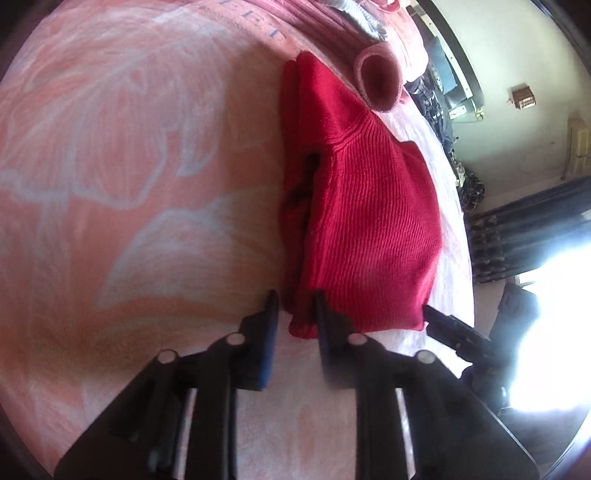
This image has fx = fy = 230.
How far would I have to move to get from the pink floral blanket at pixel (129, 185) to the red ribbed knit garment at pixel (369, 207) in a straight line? About 14.4 centimeters.
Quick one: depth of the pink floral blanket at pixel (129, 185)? About 7.7 centimeters.
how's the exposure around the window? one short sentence the window is overexposed and blown out to white.
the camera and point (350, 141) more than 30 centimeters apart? No.
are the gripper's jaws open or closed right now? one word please open
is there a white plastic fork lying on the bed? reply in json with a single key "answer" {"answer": "no"}
